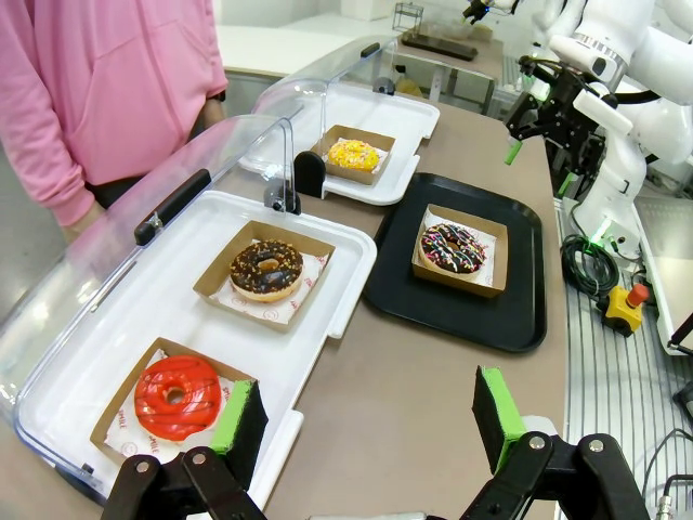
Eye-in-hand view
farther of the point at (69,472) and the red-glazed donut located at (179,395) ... The red-glazed donut located at (179,395).
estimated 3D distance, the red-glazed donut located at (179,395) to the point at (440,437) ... 27.5 cm.
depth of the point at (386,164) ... 71.7 cm.
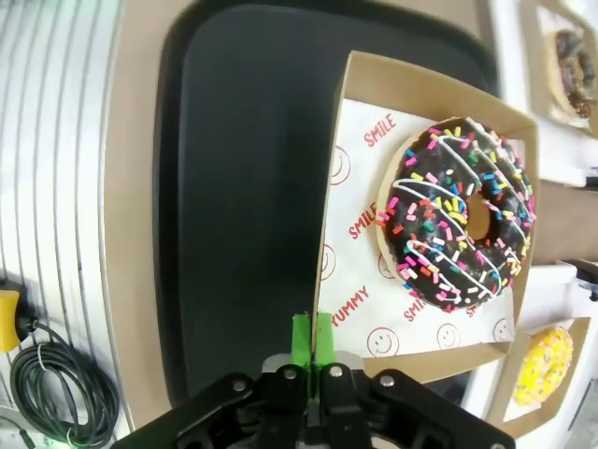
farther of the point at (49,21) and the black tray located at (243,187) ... The point at (49,21).
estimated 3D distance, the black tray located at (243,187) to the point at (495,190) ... 15.0 cm.
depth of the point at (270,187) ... 21.9 cm.
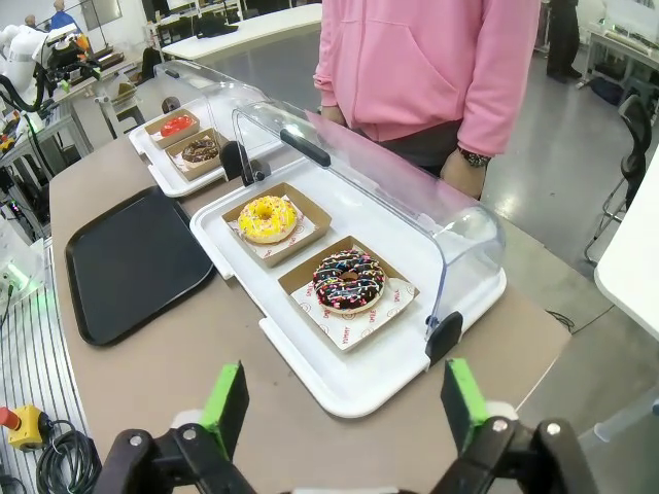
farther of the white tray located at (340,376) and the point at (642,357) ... The point at (642,357).
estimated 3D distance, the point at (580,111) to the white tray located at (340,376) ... 333.9 cm.
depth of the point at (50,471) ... 44.5 cm.
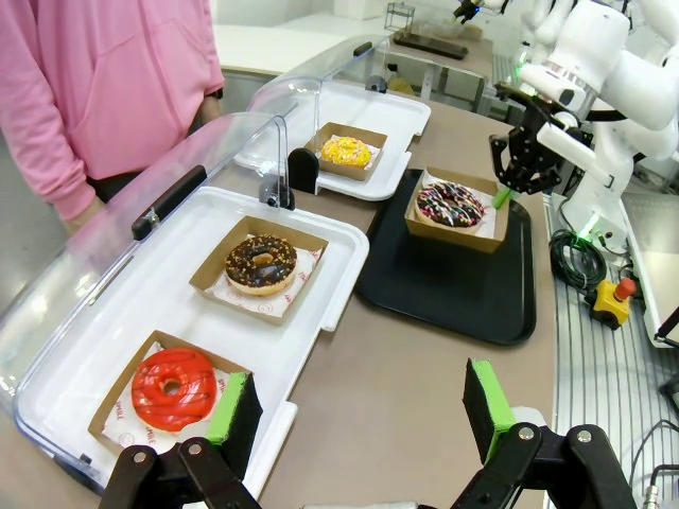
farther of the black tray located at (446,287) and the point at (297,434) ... The black tray located at (446,287).
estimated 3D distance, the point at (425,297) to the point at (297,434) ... 25.0 cm.
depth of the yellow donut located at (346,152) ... 68.3 cm.
